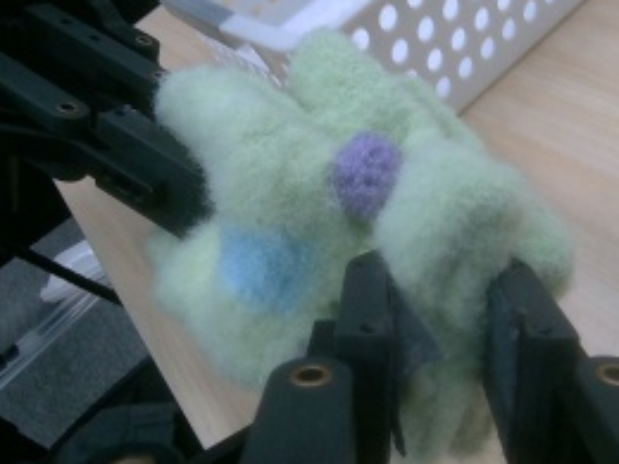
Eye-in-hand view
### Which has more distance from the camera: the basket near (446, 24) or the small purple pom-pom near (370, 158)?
The basket.

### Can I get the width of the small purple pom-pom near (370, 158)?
0.5 in.

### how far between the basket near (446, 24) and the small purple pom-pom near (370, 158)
5.8 in.

